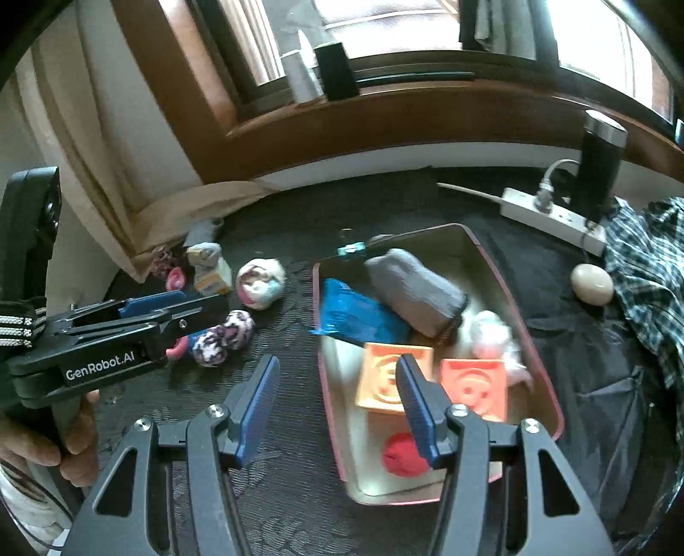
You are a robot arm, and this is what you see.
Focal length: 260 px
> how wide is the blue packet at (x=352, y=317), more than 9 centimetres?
no
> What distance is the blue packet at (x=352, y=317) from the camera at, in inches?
About 8.9 inches from the camera.
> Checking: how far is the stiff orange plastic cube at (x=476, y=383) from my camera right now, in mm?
About 170 millimetres from the camera.
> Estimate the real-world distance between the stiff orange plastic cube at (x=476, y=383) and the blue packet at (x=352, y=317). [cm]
Approximately 11.7 centimetres.
